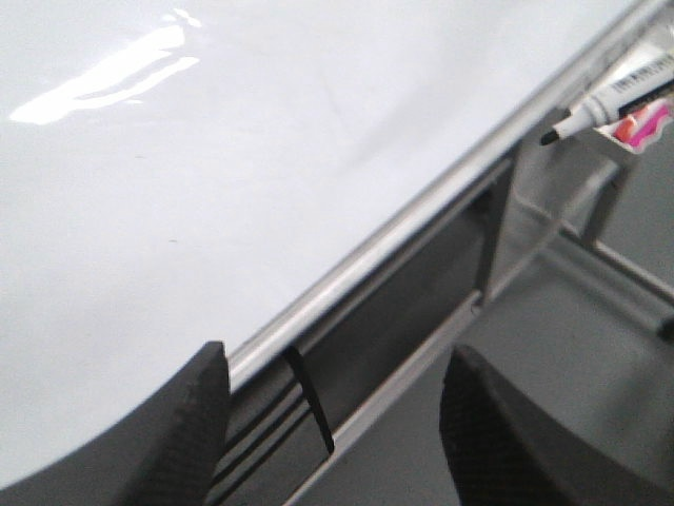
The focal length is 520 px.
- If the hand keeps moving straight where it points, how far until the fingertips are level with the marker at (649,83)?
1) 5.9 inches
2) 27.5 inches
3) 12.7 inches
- 3)
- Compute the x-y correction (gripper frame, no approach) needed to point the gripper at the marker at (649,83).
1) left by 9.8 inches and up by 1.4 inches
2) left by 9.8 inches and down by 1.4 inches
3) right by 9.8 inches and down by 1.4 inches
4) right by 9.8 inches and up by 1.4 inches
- 4)
